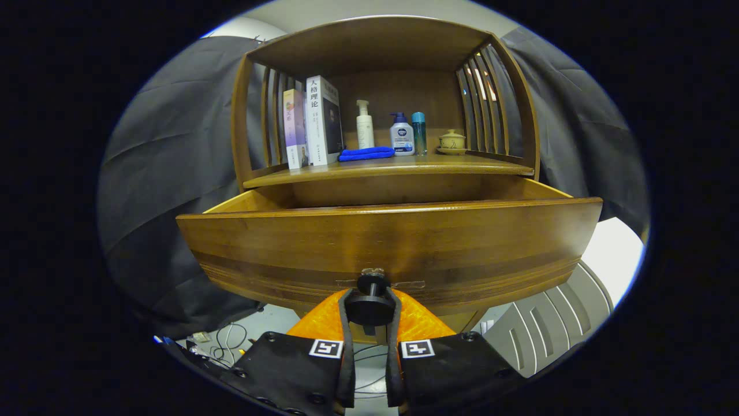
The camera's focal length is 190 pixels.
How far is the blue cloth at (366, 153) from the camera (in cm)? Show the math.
Real size ≈ 13.2 cm
Edges: (339, 156), (394, 151)
Size in the image = √((394 − 339)² + (156 − 151)²) = 55 px
Depth = focal length × real size ÷ size in the image = 190 × 13.2 ÷ 55 = 45.6 cm
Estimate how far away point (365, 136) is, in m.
0.463
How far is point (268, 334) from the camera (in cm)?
5.8
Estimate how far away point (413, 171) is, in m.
0.258
